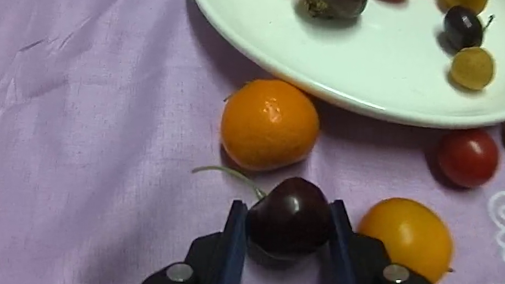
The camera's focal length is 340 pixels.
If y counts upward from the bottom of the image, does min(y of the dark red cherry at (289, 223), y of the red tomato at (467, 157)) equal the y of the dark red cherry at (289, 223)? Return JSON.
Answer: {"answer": "yes"}
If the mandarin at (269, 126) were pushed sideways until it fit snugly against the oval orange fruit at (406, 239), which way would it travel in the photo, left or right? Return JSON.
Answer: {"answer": "right"}
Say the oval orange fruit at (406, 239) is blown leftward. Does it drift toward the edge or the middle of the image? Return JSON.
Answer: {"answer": "the middle"}
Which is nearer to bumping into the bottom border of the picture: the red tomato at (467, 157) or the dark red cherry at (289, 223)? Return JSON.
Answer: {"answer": "the dark red cherry"}
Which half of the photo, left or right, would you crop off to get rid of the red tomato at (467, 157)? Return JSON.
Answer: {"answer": "right"}
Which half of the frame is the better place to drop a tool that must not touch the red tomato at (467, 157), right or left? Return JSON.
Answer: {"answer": "left"}
